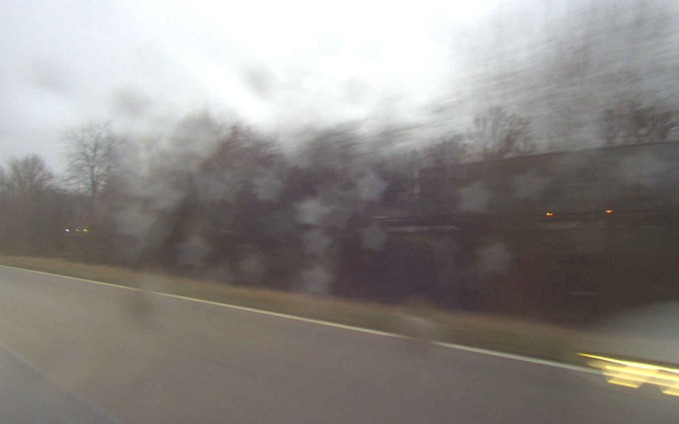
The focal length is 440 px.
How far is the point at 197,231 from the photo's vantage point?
17.8 meters

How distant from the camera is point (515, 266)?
957cm

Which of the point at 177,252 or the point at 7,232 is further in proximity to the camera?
the point at 7,232

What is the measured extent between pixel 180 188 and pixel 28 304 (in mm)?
10748

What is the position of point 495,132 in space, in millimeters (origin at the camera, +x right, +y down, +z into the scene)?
(3539, -1756, 10006)

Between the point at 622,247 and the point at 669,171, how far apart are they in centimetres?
216

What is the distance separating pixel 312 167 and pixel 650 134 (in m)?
8.92

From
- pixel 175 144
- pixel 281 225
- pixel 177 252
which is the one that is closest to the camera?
pixel 281 225

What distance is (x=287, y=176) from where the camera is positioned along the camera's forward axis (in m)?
15.3

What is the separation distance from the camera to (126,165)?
2302 centimetres

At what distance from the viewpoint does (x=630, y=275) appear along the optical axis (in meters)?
8.83

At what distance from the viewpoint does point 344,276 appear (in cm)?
1224

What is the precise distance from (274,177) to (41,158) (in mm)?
52164

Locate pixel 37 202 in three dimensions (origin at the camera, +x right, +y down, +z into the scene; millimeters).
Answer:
(-25284, -735, 37296)

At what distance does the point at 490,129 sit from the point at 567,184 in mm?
2507

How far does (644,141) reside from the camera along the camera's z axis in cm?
898

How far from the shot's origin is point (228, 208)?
16663 mm

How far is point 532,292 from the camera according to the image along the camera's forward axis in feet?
30.1

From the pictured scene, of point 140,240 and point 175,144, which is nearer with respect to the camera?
point 140,240

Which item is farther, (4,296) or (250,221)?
(250,221)

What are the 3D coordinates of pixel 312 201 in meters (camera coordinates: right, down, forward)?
(-0.92, -0.36, 15.42)

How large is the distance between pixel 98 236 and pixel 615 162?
25.4 meters

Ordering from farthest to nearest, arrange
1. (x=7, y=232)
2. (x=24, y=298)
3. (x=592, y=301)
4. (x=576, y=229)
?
(x=7, y=232) → (x=592, y=301) → (x=24, y=298) → (x=576, y=229)
